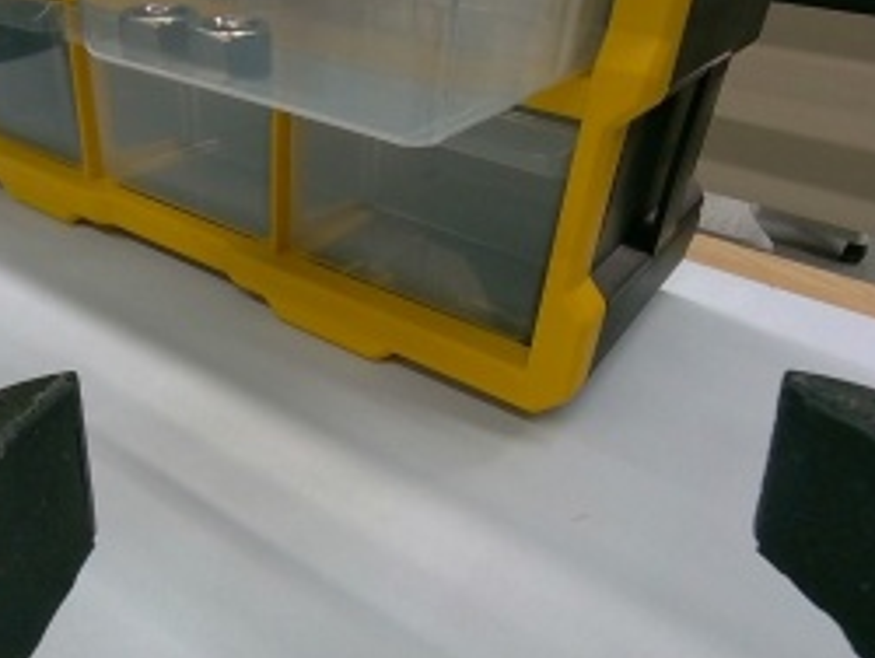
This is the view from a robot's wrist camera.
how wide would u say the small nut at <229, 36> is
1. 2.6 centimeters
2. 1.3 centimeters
2.
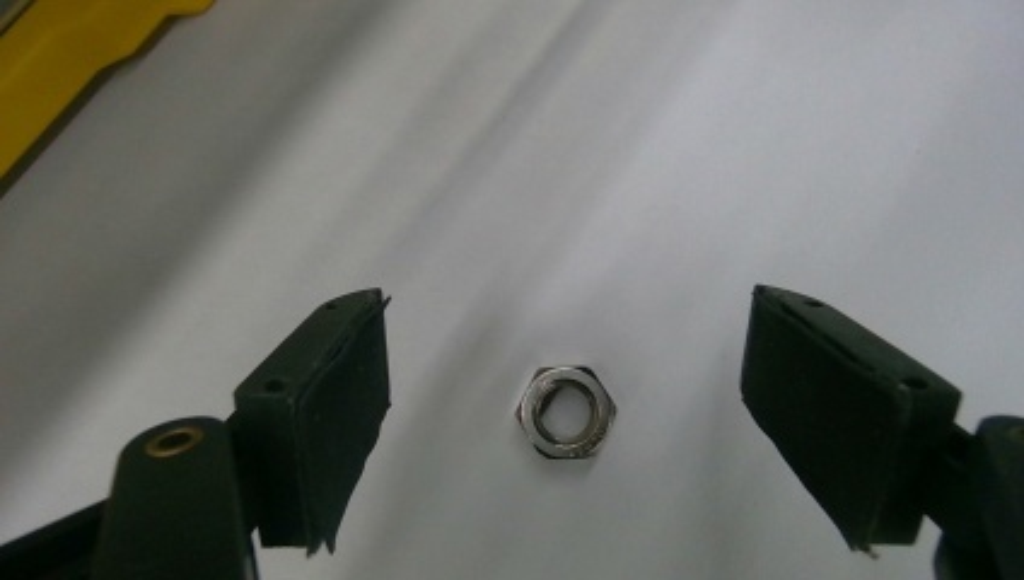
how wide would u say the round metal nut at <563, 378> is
2.2 centimeters
